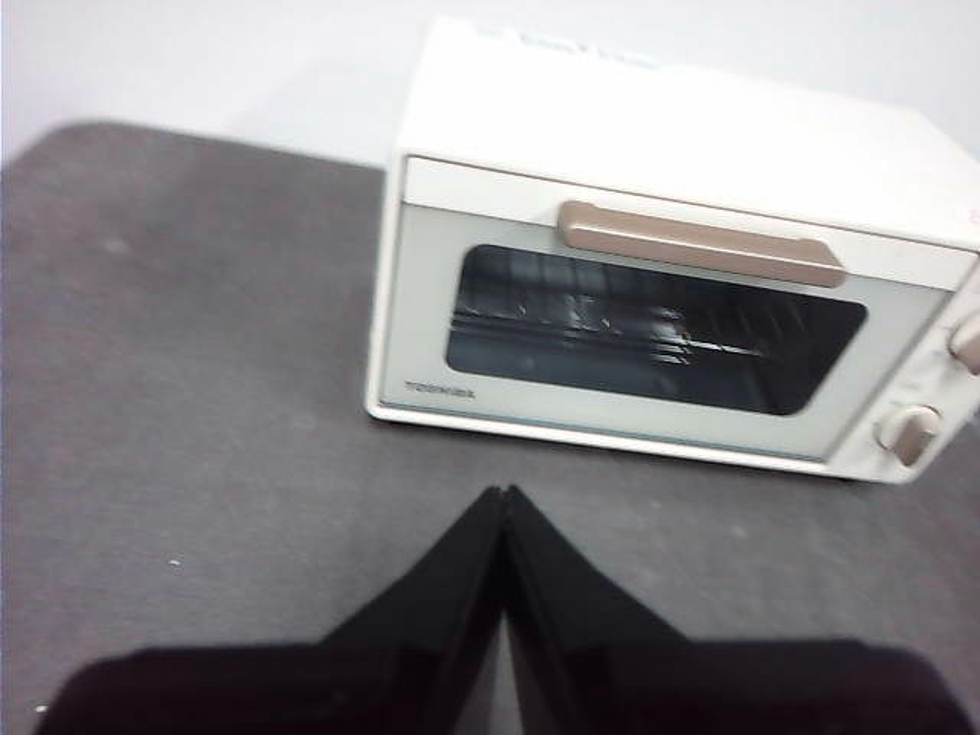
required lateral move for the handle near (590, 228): right
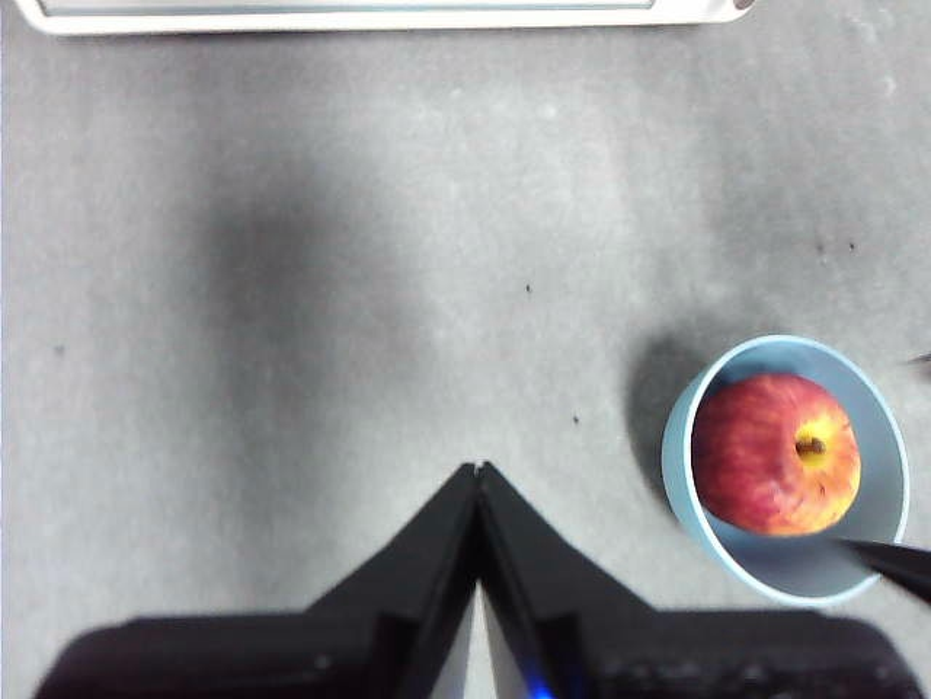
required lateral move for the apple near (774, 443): right
